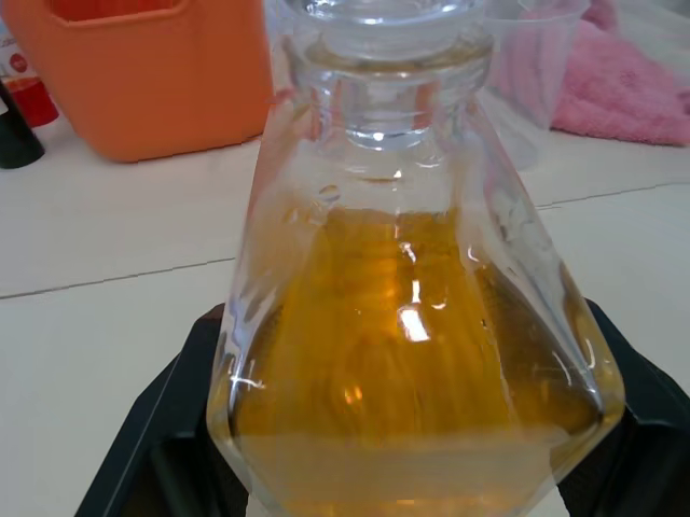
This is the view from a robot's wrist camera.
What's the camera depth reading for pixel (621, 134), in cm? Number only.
29.6
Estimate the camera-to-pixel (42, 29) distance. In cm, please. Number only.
24.6
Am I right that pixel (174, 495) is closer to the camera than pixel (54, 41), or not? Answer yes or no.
yes
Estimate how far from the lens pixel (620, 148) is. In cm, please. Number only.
30.0
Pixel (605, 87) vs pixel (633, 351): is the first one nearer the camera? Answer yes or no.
no
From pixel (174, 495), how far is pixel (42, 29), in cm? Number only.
29.4
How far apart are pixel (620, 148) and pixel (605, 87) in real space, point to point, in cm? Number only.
4.8
